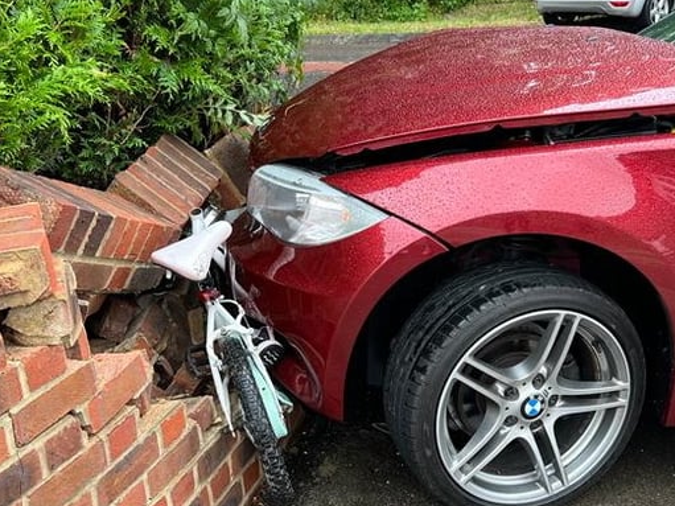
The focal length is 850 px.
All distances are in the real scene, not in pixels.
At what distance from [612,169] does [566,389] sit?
25.4 inches

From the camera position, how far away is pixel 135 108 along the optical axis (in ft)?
10.1

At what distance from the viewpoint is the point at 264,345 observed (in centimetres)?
245

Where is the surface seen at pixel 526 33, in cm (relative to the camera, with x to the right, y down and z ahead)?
(67, -77, 303)

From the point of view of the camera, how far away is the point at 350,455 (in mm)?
2791

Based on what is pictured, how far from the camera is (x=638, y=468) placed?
266cm

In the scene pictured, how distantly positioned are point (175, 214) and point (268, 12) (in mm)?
996

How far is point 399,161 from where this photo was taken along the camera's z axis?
2317 mm

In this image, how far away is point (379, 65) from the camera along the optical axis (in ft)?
9.73

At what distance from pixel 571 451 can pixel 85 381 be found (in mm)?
1397

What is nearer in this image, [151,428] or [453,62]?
[151,428]

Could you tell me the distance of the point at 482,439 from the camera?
238cm

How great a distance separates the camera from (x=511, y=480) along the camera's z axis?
2.46m

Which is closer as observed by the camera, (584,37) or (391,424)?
(391,424)

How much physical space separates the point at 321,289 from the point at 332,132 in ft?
1.64

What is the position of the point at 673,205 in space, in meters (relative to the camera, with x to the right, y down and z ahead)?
(0.85, -0.12, 2.16)

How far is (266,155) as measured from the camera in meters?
2.71

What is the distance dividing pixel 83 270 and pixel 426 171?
979mm

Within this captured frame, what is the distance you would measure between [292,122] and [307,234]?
0.58m

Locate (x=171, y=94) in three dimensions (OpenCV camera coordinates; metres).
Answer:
(-0.60, -0.57, 3.06)

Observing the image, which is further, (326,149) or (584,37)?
(584,37)
